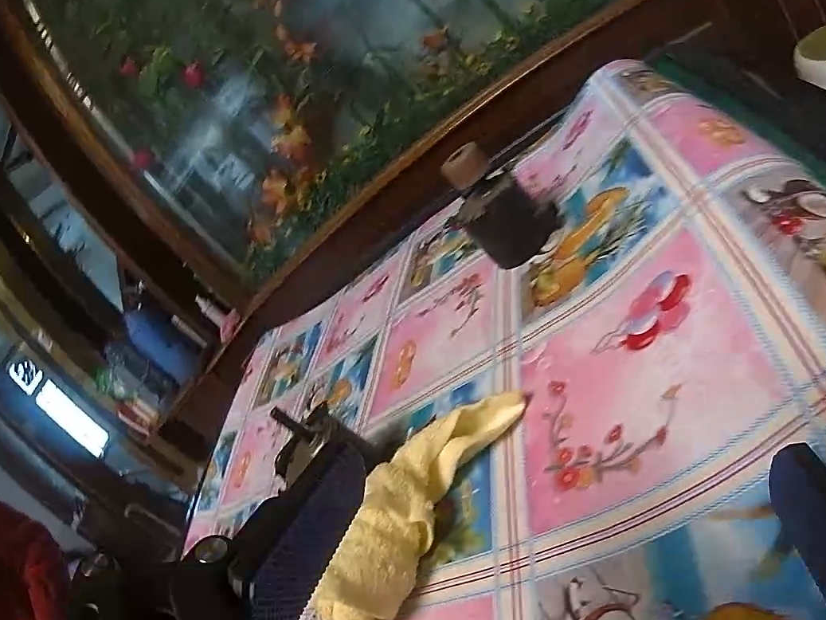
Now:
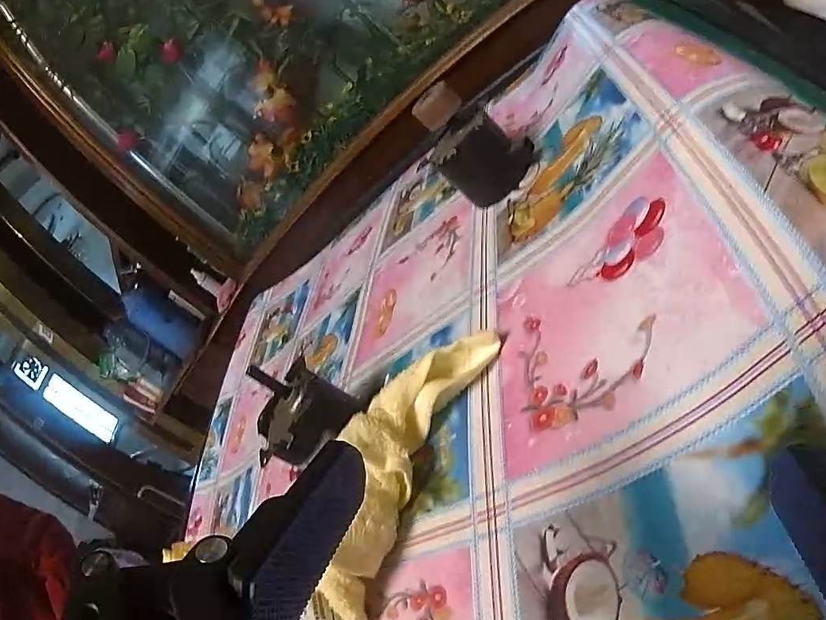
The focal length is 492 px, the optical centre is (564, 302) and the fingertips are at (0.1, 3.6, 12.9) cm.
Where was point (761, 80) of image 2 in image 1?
[783, 162]
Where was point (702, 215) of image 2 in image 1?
[725, 292]
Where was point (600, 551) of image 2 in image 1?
[623, 602]
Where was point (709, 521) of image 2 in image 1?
[727, 575]
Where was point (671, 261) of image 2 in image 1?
[696, 335]
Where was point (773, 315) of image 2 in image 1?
[791, 389]
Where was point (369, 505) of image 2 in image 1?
[392, 551]
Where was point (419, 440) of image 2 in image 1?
[441, 492]
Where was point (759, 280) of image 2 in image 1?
[778, 357]
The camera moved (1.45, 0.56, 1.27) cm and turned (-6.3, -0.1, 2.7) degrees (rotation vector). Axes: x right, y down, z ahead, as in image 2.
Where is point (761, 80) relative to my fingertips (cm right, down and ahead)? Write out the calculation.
In image 1: (783, 162)
Lens distortion: too large to triangulate
Depth by eye ~ 22.5 cm
Right of the camera ~ 10.4 cm
Down from the camera ~ -11.7 cm
From the fingertips = (right, down, depth) - fingertips = (10.4, -11.7, 22.5) - (0.1, 3.6, 12.9) = (10.3, -15.3, 9.6) cm
Between the fingers? no
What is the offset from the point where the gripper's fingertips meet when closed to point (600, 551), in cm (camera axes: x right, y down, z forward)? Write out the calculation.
In image 1: (623, 602)
Lens distortion: too large to triangulate
Depth by eye ~ 15.6 cm
Right of the camera ~ 1.3 cm
Down from the camera ~ 8.7 cm
From the fingertips = (right, down, depth) - fingertips = (1.3, 8.7, 15.6) - (0.1, 3.6, 12.9) = (1.2, 5.1, 2.7) cm
Between the fingers? no
